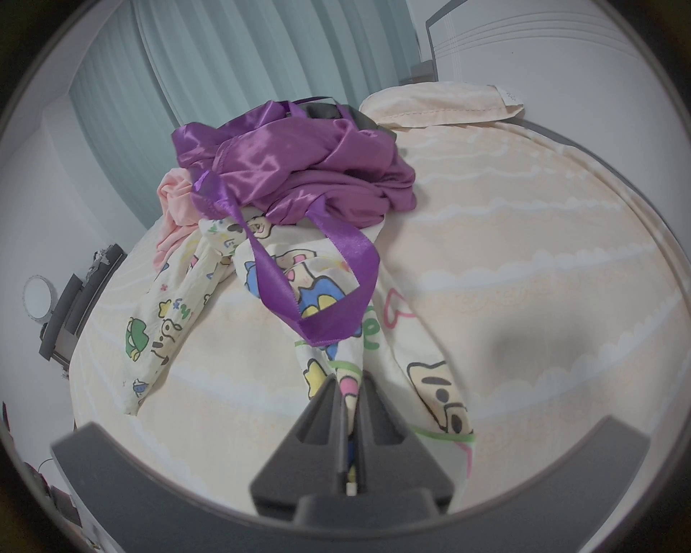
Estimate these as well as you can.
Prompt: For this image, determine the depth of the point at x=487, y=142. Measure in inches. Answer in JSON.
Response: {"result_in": 10.0}

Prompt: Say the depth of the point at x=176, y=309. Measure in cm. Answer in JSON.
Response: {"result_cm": 14.4}

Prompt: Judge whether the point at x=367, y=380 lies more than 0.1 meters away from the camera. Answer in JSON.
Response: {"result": false}

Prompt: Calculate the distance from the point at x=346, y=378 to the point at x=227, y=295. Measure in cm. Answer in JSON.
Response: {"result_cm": 15.4}

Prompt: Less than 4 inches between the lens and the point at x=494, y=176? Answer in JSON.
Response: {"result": false}

